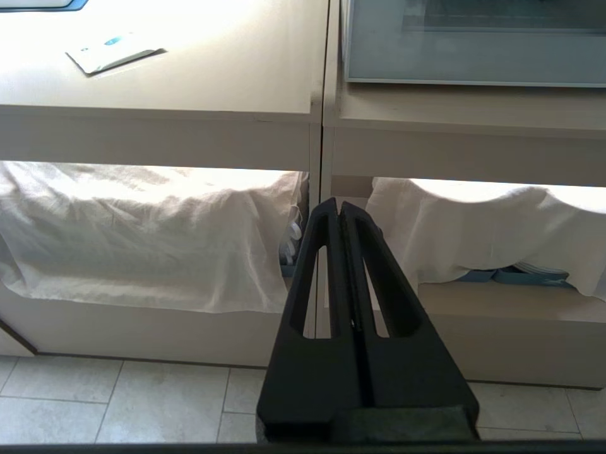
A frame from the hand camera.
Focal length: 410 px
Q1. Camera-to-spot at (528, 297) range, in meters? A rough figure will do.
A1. 0.92

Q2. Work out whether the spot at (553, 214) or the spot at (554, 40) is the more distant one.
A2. spot at (553, 214)

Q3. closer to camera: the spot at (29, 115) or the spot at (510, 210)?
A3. spot at (29, 115)

